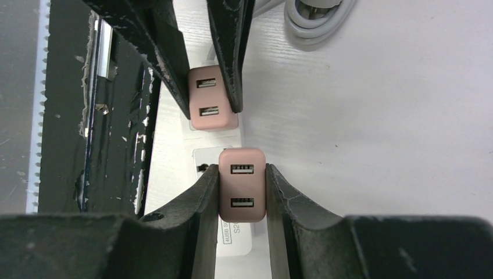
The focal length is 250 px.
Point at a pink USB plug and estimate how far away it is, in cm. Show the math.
Location: (242, 161)
Opposite edges: (242, 148), (242, 222)
Size in the image = 222 - 148 = 74 px
Physical size: about 4.0 cm
Depth = focal length * physical size / size in the image = 250 * 4.0 / 74 = 13.5 cm
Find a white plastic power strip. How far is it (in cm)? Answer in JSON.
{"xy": [206, 143], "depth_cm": 21.0}
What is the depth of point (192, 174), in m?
0.231
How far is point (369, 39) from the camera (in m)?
0.214
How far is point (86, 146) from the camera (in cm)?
25.2
